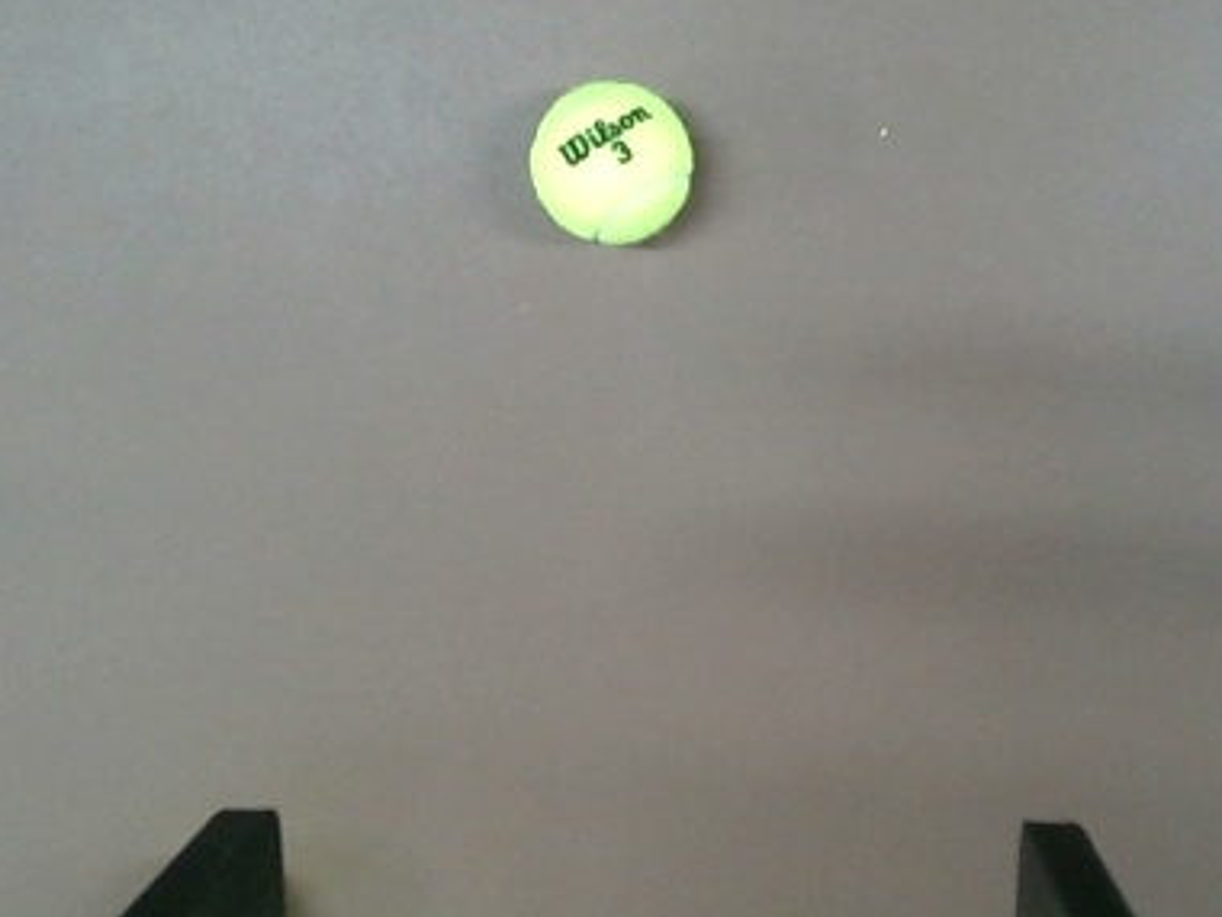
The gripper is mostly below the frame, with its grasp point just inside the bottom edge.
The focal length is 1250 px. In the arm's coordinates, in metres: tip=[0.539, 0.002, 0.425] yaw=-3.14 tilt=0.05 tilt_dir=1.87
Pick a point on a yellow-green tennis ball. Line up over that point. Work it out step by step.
Yellow-green tennis ball: at (609, 156)
Spot straight below the gripper: (696, 427)
Error right in the image ≈ -0.033 m
Error up in the image ≈ 0.123 m
Image right, in the arm's axes = (cos(yaw), sin(yaw)) = (cos(-3.14), sin(-3.14)) = (-1.000, -0.002)
Image up, in the arm's axes = (-sin(yaw), cos(yaw)) = (0.002, -1.000)
Move = error right * image right + error up * image up = -0.033 * (-1.000, -0.002) + 0.123 * (0.002, -1.000) = (0.033, -0.123) m
New position = tip + move = (0.539, 0.002) + (0.033, -0.123) = (0.572, -0.121) m
Distance to move = sqrt(0.033^2 + (-0.123)^2) = 0.127 m
Lined up before moving (within 0.02 m)? 0.127 >= 0.02, so no
